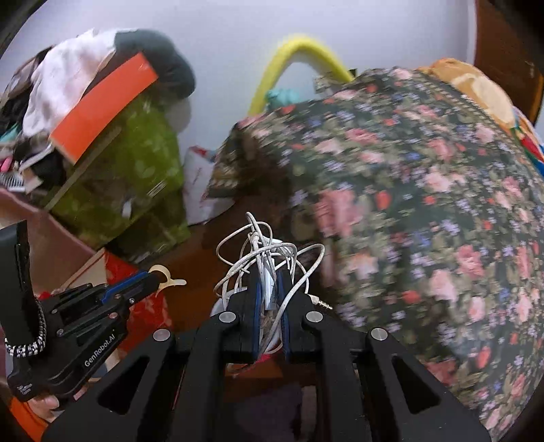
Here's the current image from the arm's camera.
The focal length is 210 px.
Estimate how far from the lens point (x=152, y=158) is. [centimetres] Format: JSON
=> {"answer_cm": 47.4}
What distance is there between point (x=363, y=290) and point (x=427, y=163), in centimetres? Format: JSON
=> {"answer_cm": 22.7}
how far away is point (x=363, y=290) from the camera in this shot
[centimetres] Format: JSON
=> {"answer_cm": 22.4}
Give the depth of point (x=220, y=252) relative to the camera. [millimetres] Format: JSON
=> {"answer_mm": 826}
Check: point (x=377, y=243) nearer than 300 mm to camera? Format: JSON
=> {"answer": true}
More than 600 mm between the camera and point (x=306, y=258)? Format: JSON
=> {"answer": false}
